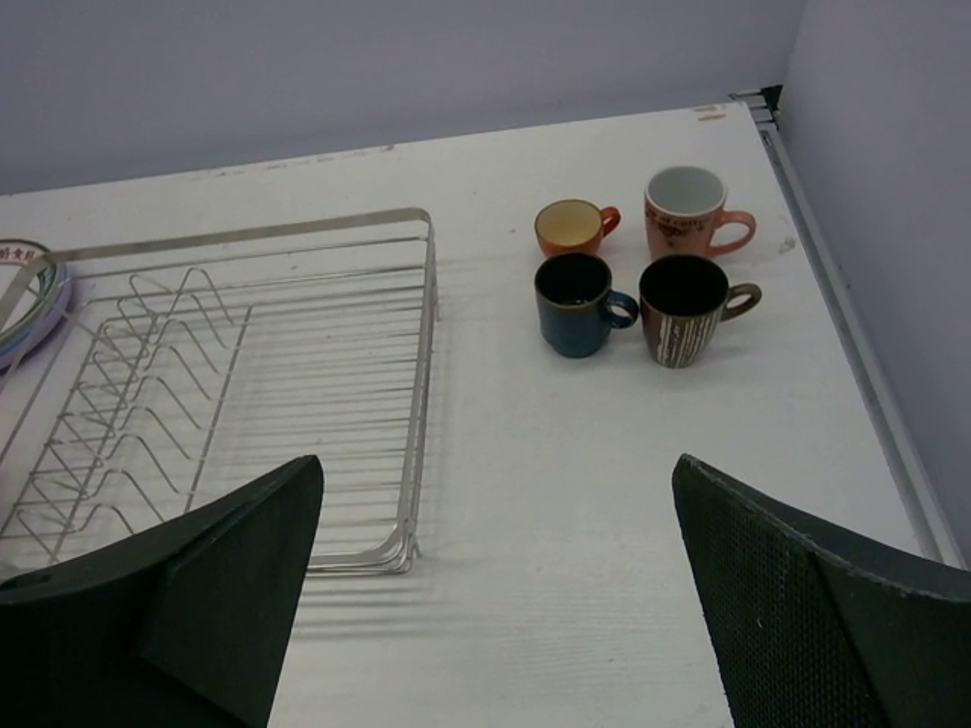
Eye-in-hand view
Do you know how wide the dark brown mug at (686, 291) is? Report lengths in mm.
78 mm
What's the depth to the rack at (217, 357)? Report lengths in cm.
60.7 cm
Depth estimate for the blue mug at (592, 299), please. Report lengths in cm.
52.4 cm
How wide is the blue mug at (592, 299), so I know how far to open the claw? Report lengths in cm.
7.4 cm
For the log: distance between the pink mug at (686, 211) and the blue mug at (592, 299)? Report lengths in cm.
12.0 cm
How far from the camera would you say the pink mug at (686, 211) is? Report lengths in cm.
53.6 cm
